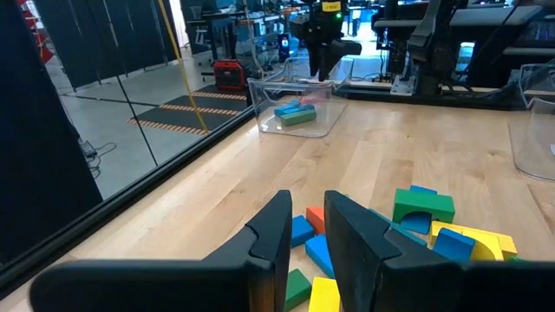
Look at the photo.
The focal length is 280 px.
1. If a grasp were aimed at the exact centre of this view, on which side of the gripper would the green block seen at (x=413, y=202) be, left or right?
right
2. Which way should the camera pan to bring the green block seen at (x=413, y=202) to the middle of the frame: right or left?
right
